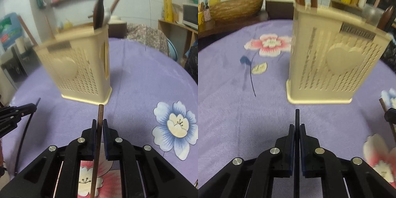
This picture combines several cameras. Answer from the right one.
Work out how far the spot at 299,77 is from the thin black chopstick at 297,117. 6.1 cm
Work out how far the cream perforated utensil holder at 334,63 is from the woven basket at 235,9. 67.9 cm
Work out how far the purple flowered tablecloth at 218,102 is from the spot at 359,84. 25.6 cm
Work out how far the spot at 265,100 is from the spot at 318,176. 16.4 cm
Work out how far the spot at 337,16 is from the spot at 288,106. 15.6 cm
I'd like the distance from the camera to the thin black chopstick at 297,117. 13.8 cm
